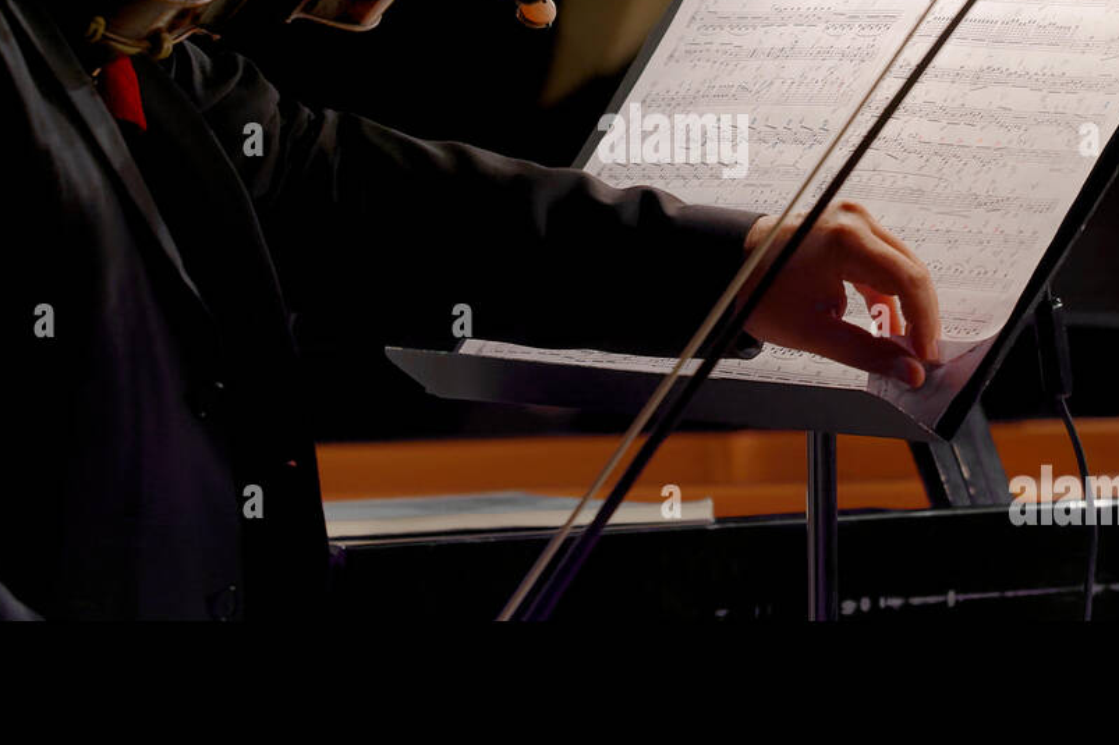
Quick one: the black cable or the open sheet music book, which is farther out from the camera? the black cable
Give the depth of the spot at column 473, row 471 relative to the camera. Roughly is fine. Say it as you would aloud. two hundred forty-six centimetres
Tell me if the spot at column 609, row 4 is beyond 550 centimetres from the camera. no
